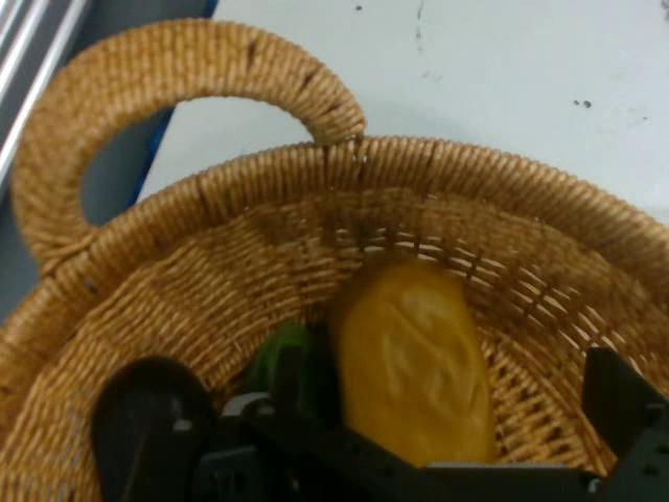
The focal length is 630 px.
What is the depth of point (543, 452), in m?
0.240
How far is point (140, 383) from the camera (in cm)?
21.2
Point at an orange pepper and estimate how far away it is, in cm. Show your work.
Position in the image: (419, 362)
Edges: (339, 374), (483, 357)
Size in pixels = sqrt((483 - 339)^2 + (374 - 357)^2) = 145 px
True size ≈ 4.5 cm
Depth = focal length * true size / size in pixels = 630 * 4.5 / 145 = 19.6 cm
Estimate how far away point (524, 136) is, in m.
0.292
